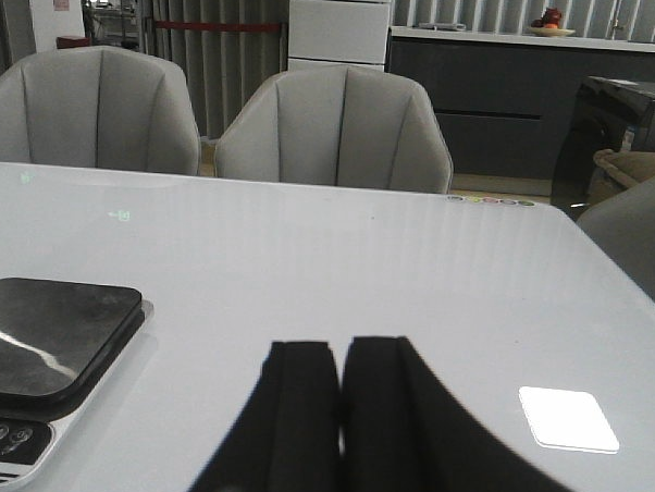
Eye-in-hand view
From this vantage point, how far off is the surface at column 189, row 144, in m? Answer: It's 1.073 metres away.
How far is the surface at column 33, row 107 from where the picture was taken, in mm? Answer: Looks like 1131 millimetres.
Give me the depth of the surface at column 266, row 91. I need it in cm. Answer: Around 113.4 centimetres.
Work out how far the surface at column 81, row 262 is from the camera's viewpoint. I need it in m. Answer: 0.584 metres.
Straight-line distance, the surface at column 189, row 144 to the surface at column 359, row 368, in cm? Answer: Somewhere around 102.8 centimetres.
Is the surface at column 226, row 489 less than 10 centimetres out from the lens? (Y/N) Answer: Y
